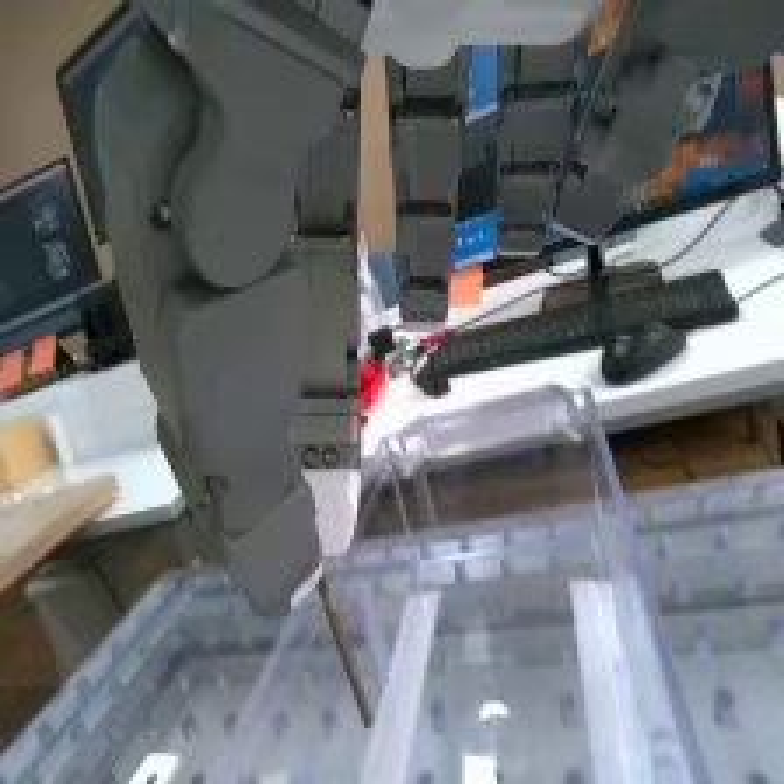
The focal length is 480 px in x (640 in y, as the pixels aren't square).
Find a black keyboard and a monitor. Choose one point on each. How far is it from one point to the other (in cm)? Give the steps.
Black keyboard: at (698, 299), depth ≈ 63.2 cm
Monitor: at (47, 253), depth ≈ 136.6 cm
Offset across the image ≈ 142.0 cm
Depth offset = 136.6 - 63.2 = 73.4 cm
Straight-line distance = √(offset across the image² + depth offset²) = √(142.0² + 73.4²) = 159.8 cm
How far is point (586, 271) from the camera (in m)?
0.995
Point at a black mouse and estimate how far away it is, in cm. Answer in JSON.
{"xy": [631, 355], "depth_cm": 52.9}
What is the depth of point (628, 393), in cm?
51.5
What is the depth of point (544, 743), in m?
0.164
